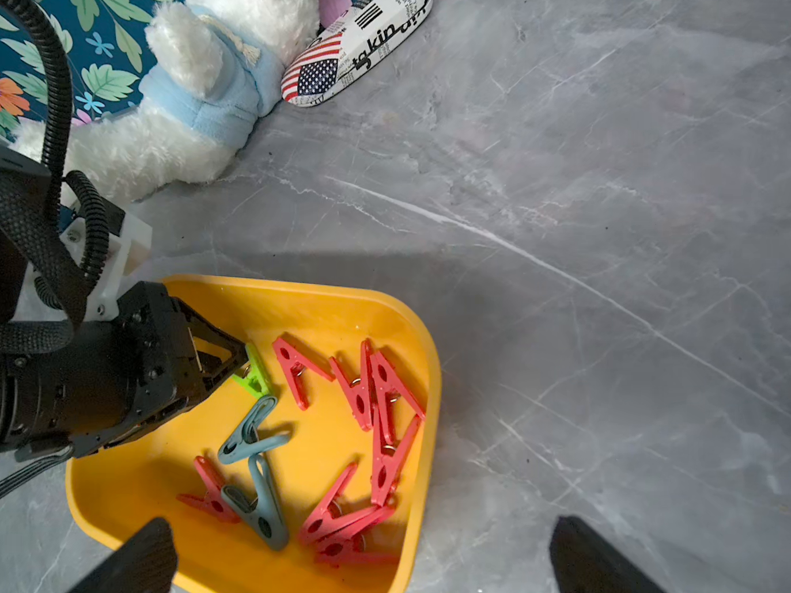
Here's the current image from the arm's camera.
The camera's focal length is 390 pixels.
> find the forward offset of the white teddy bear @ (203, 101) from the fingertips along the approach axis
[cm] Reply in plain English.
The approach-axis offset between the TCP and the white teddy bear @ (203, 101) is 30.1 cm.
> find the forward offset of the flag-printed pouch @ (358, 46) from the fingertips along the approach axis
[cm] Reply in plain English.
The approach-axis offset between the TCP and the flag-printed pouch @ (358, 46) is 34.3 cm.
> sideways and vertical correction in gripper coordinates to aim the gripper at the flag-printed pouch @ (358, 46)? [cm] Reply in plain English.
Aligning the claw with the flag-printed pouch @ (358, 46) in the gripper's frame takes 0.1 cm to the right and 13.5 cm up.
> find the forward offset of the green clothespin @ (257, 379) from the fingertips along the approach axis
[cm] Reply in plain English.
The approach-axis offset between the TCP and the green clothespin @ (257, 379) is 18.2 cm.
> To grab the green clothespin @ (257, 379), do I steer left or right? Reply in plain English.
Relative to my fingers, the green clothespin @ (257, 379) is on my left.
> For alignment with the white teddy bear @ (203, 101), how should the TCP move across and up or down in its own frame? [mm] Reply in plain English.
In the gripper's own frame, pointing the fingers straight at the white teddy bear @ (203, 101) calls for a shift of 128 mm to the left and 95 mm up.
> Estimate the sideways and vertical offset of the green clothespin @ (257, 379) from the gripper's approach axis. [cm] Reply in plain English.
To center the green clothespin @ (257, 379) on the tool axis, the gripper moves 7.4 cm to the left and 8.3 cm down.
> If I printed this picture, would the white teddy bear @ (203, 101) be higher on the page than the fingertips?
Yes.
